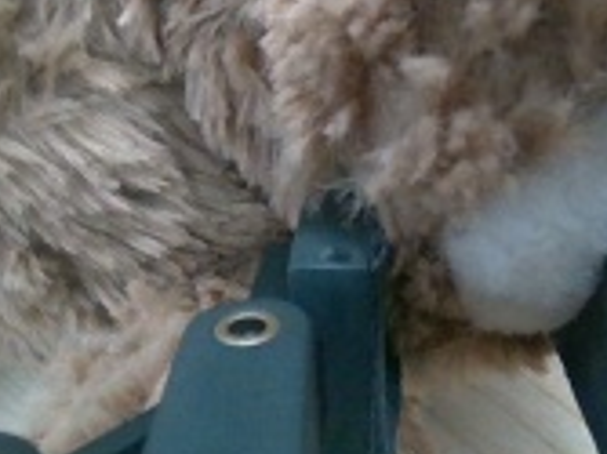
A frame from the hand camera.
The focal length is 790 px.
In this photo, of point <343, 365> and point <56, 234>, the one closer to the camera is point <343, 365>.
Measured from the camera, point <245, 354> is 0.069 m away.
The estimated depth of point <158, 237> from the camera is 0.104 m.
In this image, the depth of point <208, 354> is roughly 0.069 m.
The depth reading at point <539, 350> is 0.090 m.
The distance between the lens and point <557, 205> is 0.073 m.
